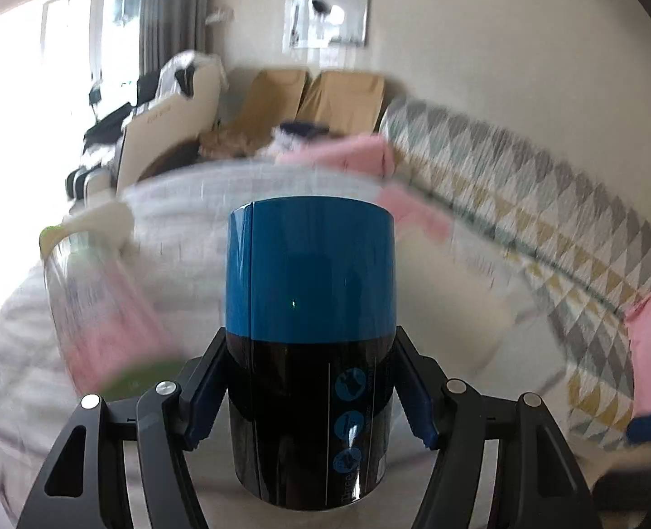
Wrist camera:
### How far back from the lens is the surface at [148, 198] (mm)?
302mm

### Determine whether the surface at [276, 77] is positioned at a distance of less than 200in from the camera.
Yes

